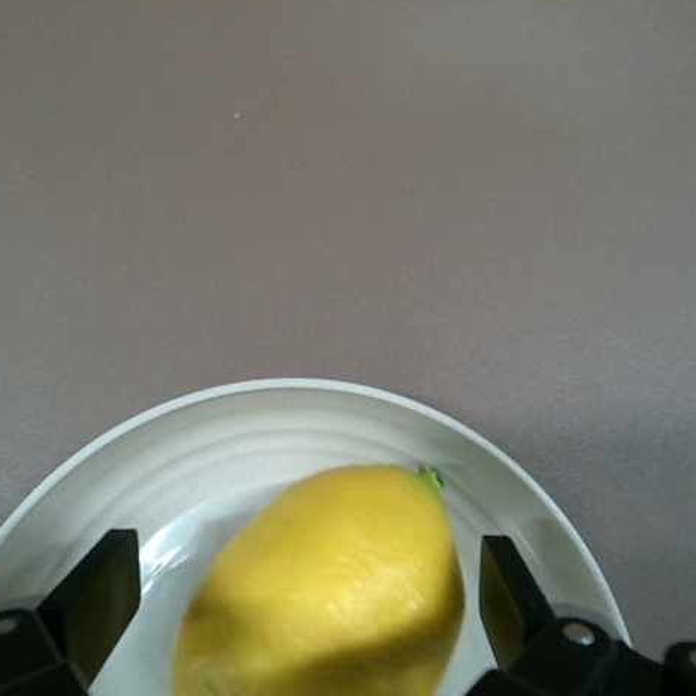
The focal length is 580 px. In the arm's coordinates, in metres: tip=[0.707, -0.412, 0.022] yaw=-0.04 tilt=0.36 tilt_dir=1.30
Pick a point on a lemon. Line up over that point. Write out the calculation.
Lemon: at (333, 598)
Going straight down, the gripper lands at: (310, 562)
Error right in the picture: about 0.004 m
Error up in the picture: about -0.003 m
Picture right, in the arm's axes = (cos(yaw), sin(yaw)) = (cos(-0.04), sin(-0.04)) = (0.999, -0.040)
Picture up, in the arm's axes = (-sin(yaw), cos(yaw)) = (0.040, 0.999)
Move = error right * picture right + error up * picture up = 0.004 * (0.999, -0.040) + (-0.003) * (0.040, 0.999) = (0.004, -0.003) m
Target = tip + move = (0.707, -0.412) + (0.004, -0.003) = (0.711, -0.415) m
Length of the move = sqrt(0.004^2 + (-0.003)^2) = 0.005 m
Already lined up (within 0.02 m)? 0.005 < 0.02, so yes
